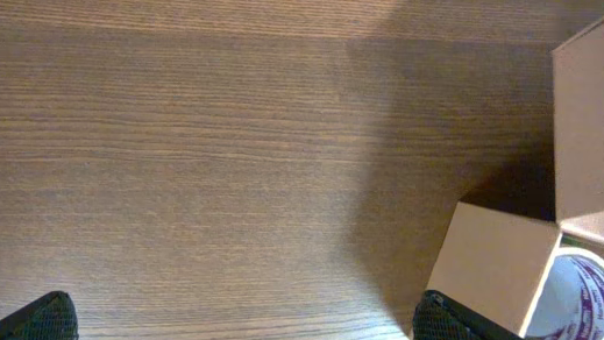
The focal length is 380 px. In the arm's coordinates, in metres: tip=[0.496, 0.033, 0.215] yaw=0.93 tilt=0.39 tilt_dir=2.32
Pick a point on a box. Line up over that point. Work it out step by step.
Box: at (499, 248)
Spot straight below the gripper: (228, 196)
Gap right in the image ≈ 0.196 m
Gap up in the image ≈ -0.030 m
Image right, in the arm's axes = (cos(yaw), sin(yaw)) = (cos(0.93), sin(0.93)) = (0.598, 0.802)
Image up, in the arm's axes = (-sin(yaw), cos(yaw)) = (-0.802, 0.598)
Move = gap right × image right + gap up × image up = 0.196 × (0.598, 0.802) + (-0.030) × (-0.802, 0.598) = (0.141, 0.139) m
Target = tip + move = (0.496, 0.033) + (0.141, 0.139) = (0.637, 0.172) m
Length of the move = √(0.141² + 0.139²) = 0.198 m
Lined up before the move (within 0.02 m)? 0.198 ≥ 0.02, so no
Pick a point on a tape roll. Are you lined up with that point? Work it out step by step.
Tape roll: at (571, 326)
Spot straight below the gripper: (228, 196)
Gap right in the image ≈ 0.274 m
Gap up in the image ≈ -0.099 m
Image right, in the arm's axes = (cos(yaw), sin(yaw)) = (cos(0.93), sin(0.93)) = (0.598, 0.802)
Image up, in the arm's axes = (-sin(yaw), cos(yaw)) = (-0.802, 0.598)
Move = gap right × image right + gap up × image up = 0.274 × (0.598, 0.802) + (-0.099) × (-0.802, 0.598) = (0.243, 0.161) m
Target = tip + move = (0.496, 0.033) + (0.243, 0.161) = (0.739, 0.194) m
Length of the move = √(0.243² + 0.161²) = 0.291 m
Lined up (within 0.02 m)? 0.291 ≥ 0.02, so no
